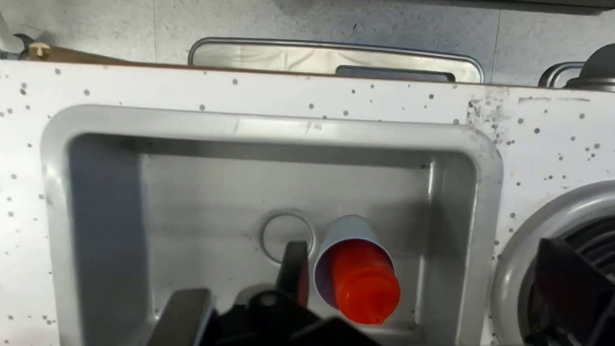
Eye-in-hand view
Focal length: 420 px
Width-wise, the red squeeze bottle at x=364, y=278 comes in at 3.3 centimeters.
Measured from the camera, the red squeeze bottle at x=364, y=278 is 22.3 centimeters away.
